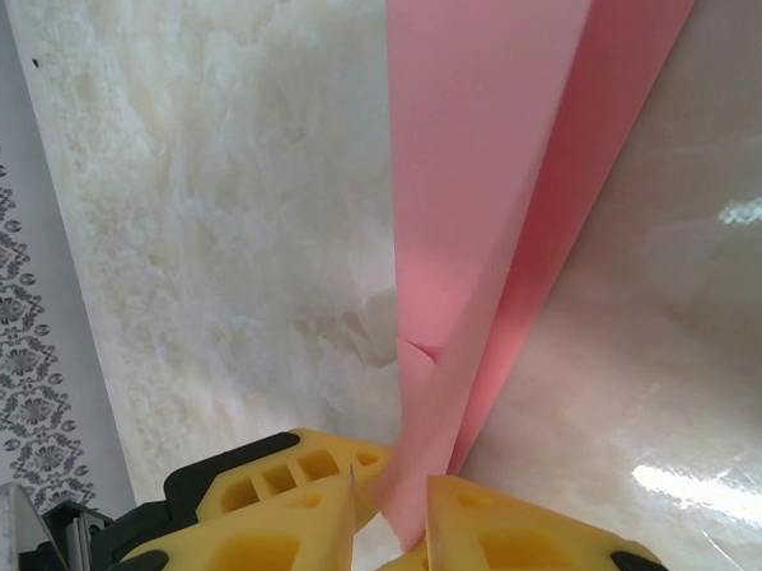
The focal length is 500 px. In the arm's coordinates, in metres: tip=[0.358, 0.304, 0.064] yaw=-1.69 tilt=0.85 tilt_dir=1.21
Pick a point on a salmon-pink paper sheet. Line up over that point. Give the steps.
Salmon-pink paper sheet: pixel (519, 94)
Where the gripper would land: (544, 410)
Gap right in the picture ≈ -0.009 m
Gap up in the picture ≈ 0.075 m
Picture right, in the arm's axes = (cos(yaw), sin(yaw)) = (cos(-1.69), sin(-1.69)) = (-0.119, -0.993)
Picture up, in the arm's axes = (-sin(yaw), cos(yaw)) = (0.993, -0.119)
Move = gap right · picture right + gap up · picture up = -0.009 · (-0.119, -0.993) + 0.075 · (0.993, -0.119) = (0.076, 0.000) m
Target = tip + move = (0.358, 0.304) + (0.076, 0.000) = (0.434, 0.304) m
Length of the move = √(0.076² + 0.000²) = 0.076 m
Lined up before the move (within 0.02 m)? 0.076 ≥ 0.02, so no
